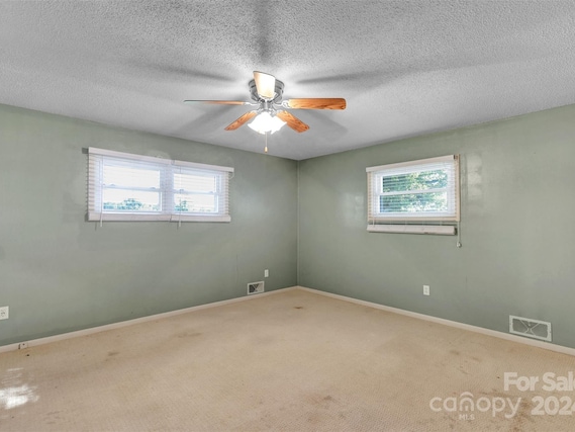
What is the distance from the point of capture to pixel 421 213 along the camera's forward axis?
158 inches

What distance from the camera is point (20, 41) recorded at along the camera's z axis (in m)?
1.92

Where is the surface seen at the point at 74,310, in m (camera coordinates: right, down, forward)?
(-2.27, 1.00, 3.28)

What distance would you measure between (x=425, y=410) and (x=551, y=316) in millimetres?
1943

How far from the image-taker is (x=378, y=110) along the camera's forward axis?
122 inches

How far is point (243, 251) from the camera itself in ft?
15.7

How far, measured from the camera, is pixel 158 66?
7.29 feet

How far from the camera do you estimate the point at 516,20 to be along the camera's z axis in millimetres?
1727

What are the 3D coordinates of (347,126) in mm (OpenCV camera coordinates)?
(693, -1034, 3611)

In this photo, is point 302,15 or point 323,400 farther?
point 323,400

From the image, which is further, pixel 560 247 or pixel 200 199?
pixel 200 199

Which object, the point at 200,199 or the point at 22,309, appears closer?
the point at 22,309

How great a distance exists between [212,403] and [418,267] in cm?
297

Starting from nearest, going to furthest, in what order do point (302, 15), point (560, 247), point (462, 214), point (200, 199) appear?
point (302, 15)
point (560, 247)
point (462, 214)
point (200, 199)

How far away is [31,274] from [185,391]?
2079mm

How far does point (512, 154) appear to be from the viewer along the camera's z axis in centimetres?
326

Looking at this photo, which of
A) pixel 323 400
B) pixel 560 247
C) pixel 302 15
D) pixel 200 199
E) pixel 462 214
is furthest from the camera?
pixel 200 199

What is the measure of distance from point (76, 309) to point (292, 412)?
8.65 ft

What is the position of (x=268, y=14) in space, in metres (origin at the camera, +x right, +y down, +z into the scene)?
(-0.10, -1.09, 1.68)

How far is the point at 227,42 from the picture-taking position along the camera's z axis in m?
1.93

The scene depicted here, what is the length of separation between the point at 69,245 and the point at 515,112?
480cm

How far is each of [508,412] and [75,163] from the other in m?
4.33

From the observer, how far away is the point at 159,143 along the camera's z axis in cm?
393
